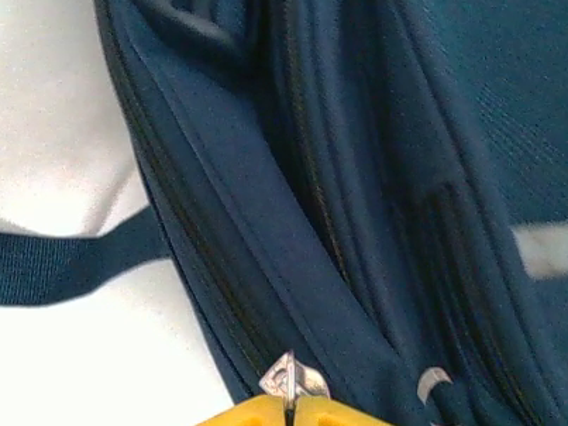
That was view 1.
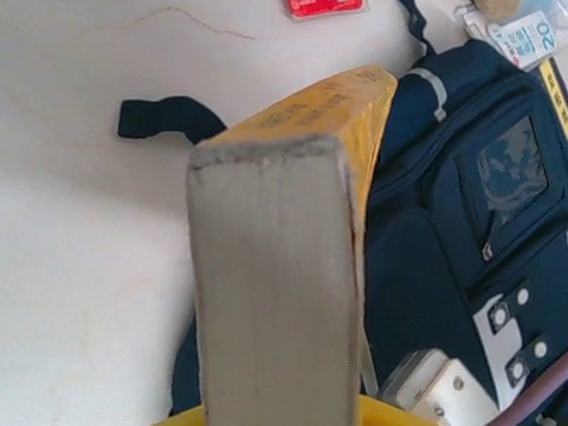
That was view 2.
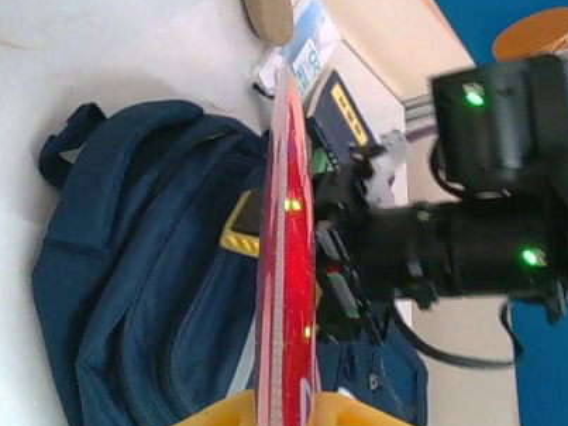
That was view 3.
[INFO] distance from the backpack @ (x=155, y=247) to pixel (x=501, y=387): 622 mm
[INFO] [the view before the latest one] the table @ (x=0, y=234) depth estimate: 295 mm
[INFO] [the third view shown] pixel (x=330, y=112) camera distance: 684 mm
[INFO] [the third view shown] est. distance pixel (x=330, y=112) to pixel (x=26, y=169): 406 mm
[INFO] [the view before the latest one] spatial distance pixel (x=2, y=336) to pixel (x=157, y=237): 103 mm
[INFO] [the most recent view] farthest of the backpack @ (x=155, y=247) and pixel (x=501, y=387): Pixel (x=501, y=387)
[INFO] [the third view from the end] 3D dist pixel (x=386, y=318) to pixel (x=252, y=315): 26 mm
